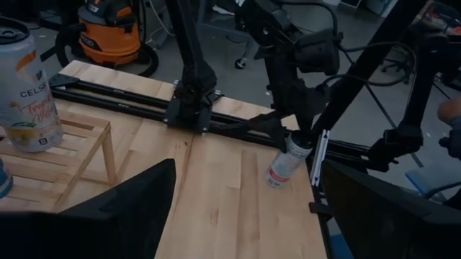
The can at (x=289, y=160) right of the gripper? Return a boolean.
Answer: True
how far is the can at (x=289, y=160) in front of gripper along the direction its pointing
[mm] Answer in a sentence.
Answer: Along the gripper's pointing direction, the can at (x=289, y=160) lies ahead of the fingertips by 371 millimetres.
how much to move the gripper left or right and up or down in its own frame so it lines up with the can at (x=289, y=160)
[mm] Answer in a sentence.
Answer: The sideways and vertical offset from the gripper's axis to the can at (x=289, y=160) is 116 millimetres right and 183 millimetres down.
